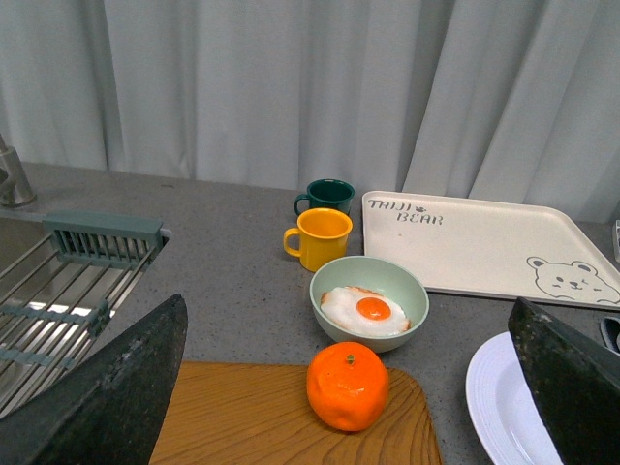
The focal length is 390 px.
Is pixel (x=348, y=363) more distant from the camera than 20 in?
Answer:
No
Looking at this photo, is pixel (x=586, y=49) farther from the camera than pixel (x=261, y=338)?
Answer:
Yes
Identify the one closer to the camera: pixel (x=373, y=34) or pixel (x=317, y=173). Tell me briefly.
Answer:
Checking pixel (x=373, y=34) against pixel (x=317, y=173), the one with less depth is pixel (x=373, y=34).
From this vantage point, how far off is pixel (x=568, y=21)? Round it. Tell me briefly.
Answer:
Along the camera's viewing axis, pixel (x=568, y=21) is 21 in out.
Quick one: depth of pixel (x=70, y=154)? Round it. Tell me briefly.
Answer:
Along the camera's viewing axis, pixel (x=70, y=154) is 31 in out.
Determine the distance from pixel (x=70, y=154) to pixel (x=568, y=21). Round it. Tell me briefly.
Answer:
Measured in 3D, the distance from pixel (x=70, y=154) to pixel (x=568, y=21) is 35 in.
